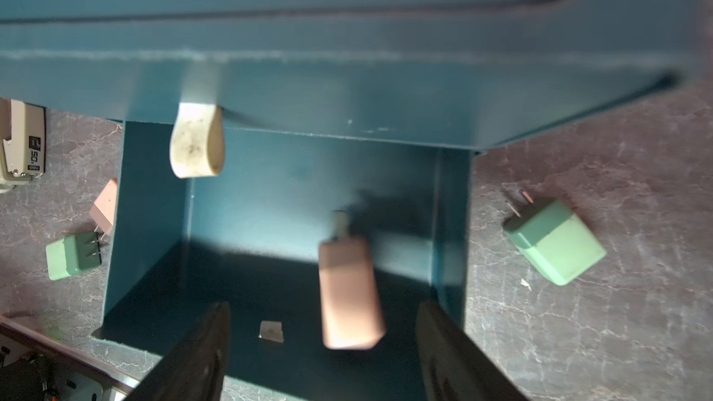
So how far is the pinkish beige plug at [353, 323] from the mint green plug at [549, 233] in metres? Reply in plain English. The pinkish beige plug at [353, 323] and the mint green plug at [549, 233] are 0.162 m apart.
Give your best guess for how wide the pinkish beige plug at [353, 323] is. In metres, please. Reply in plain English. The pinkish beige plug at [353, 323] measures 0.028 m across.
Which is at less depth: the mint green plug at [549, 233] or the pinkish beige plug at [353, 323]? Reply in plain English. Comparing the mint green plug at [549, 233] with the pinkish beige plug at [353, 323], the nearer to the camera is the pinkish beige plug.
